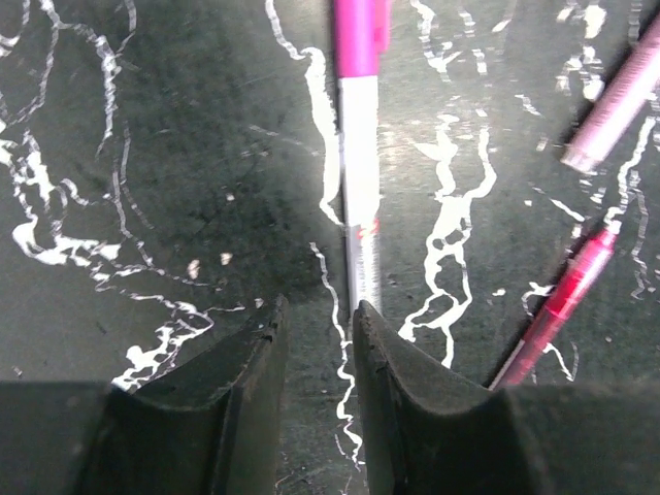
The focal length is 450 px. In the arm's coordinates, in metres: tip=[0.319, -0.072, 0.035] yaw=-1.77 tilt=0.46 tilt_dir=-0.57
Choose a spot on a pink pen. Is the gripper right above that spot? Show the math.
Pink pen: pixel (605, 133)
Spot straight below the gripper: (311, 278)
Gap right in the picture ≈ 0.100 m
Gap up in the picture ≈ 0.053 m
Picture right, in the arm's axes = (cos(yaw), sin(yaw)) = (cos(-1.77), sin(-1.77)) = (-0.198, -0.980)
Picture up, in the arm's axes = (-sin(yaw), cos(yaw)) = (0.980, -0.198)
Move = gap right × picture right + gap up × picture up = 0.100 × (-0.198, -0.980) + 0.053 × (0.980, -0.198) = (0.032, -0.108) m
Target = tip + move = (0.319, -0.072) + (0.032, -0.108) = (0.351, -0.180) m
Length of the move = √(0.032² + (-0.108)²) = 0.113 m
Lined up (within 0.02 m)? 0.113 ≥ 0.02, so no
